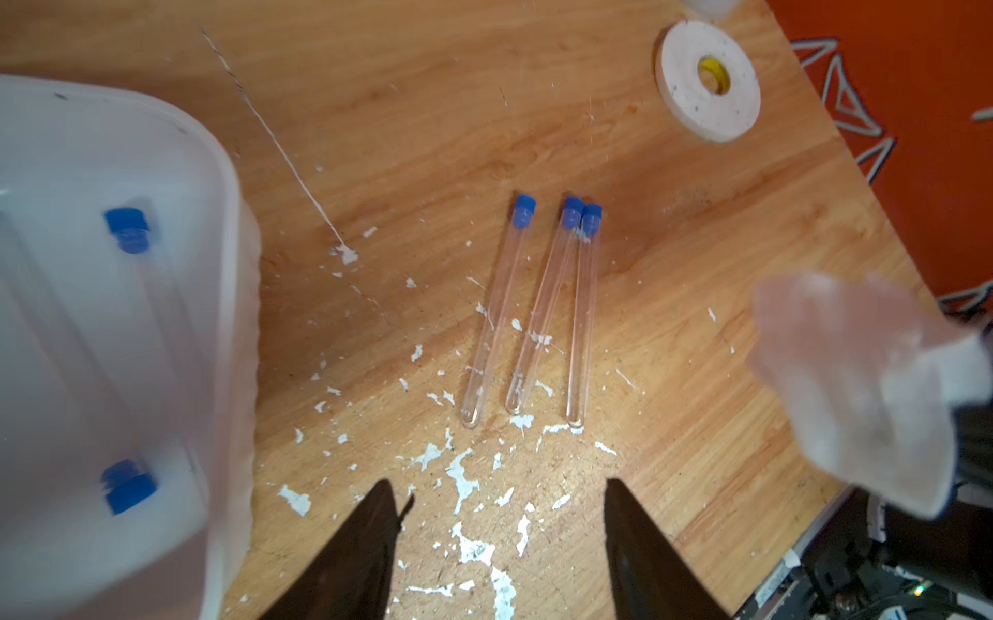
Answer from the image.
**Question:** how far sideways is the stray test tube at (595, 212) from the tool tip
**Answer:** 74 millimetres to the right

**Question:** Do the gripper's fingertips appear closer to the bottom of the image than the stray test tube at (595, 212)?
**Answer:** yes

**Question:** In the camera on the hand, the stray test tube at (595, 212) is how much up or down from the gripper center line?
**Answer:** 22 millimetres up

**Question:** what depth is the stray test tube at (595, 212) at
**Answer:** 276 millimetres

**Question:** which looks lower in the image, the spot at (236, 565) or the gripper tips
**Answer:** the spot at (236, 565)

